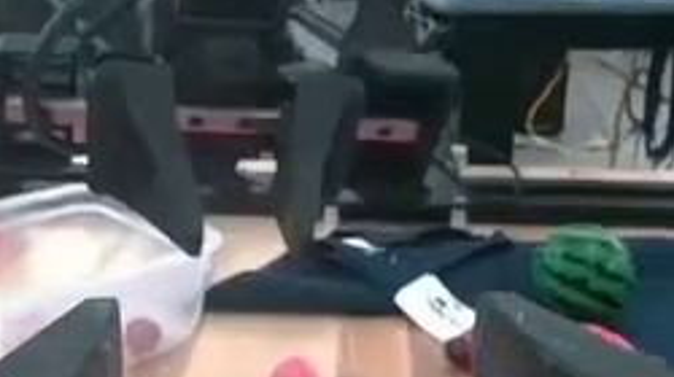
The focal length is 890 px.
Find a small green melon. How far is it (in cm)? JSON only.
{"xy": [589, 270], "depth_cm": 54.1}
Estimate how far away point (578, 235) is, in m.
0.56
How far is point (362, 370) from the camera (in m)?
0.52
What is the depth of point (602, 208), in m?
0.74
